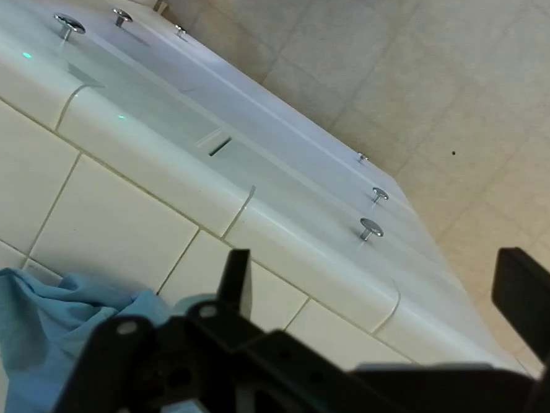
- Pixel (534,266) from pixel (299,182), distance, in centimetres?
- Just about 41.8 cm.
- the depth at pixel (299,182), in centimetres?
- Looks like 54.8 cm.
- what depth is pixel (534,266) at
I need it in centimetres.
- Maybe 13.6 cm.
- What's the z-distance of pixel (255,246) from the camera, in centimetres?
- Somewhere near 38.1 cm.
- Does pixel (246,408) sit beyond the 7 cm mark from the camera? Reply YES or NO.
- YES.
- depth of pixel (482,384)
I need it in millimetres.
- I'd estimate 90 mm.
